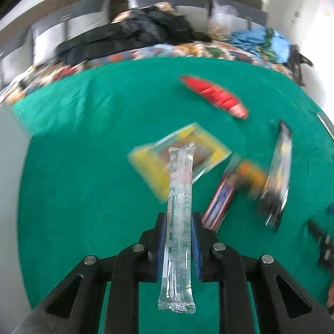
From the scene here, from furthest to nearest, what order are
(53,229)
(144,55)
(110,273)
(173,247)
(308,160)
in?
(144,55), (308,160), (53,229), (173,247), (110,273)

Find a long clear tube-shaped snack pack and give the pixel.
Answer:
(179, 205)

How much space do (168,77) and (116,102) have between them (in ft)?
0.425

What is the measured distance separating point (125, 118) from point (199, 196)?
160mm

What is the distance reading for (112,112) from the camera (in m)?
0.238

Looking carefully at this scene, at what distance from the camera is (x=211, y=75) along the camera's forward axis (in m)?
0.322

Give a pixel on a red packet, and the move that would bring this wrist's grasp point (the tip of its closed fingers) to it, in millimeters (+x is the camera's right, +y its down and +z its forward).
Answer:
(214,94), offset (69, -165, 111)

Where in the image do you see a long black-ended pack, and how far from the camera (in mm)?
[278, 174], 166 mm

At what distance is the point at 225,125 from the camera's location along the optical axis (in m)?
0.234

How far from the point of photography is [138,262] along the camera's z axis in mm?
65

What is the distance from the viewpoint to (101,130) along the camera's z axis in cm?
21.8

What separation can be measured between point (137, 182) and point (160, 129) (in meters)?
0.086

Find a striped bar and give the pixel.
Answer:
(219, 202)

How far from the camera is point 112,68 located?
0.326m

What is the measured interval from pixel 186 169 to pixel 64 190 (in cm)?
15.3

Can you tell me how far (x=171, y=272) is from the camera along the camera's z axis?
8.7 cm

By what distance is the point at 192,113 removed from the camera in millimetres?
242

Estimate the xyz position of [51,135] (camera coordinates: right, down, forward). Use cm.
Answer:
(-19.8, -5.7, 21.4)

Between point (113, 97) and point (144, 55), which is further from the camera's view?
point (144, 55)

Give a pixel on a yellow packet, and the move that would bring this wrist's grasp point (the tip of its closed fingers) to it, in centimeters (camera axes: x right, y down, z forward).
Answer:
(149, 167), offset (-2.9, -4.2, 6.2)

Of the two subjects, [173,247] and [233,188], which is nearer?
[173,247]

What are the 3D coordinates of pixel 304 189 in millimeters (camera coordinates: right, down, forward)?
(220, 33, 181)

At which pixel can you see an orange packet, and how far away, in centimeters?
(251, 174), 16.8 centimeters
